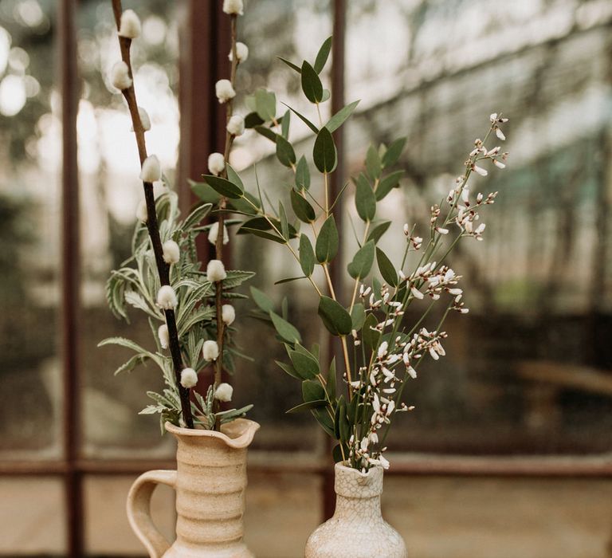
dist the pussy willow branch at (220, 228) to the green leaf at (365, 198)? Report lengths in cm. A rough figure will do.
The real-world distance between the pussy willow branch at (220, 228) and the green leaf at (365, 198) is approximately 11 centimetres.

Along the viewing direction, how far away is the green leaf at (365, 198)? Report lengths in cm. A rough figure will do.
Looking through the camera, the green leaf at (365, 198) is about 71 centimetres away.

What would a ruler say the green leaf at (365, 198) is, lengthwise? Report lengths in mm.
The length of the green leaf at (365, 198) is about 38 millimetres.

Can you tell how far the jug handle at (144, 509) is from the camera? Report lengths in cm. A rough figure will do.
Along the camera's viewing axis, the jug handle at (144, 509) is 71 centimetres out.

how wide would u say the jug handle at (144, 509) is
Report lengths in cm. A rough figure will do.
The width across the jug handle at (144, 509) works out to 4 centimetres.

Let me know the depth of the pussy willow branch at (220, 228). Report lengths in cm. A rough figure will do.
Along the camera's viewing axis, the pussy willow branch at (220, 228) is 69 centimetres out.

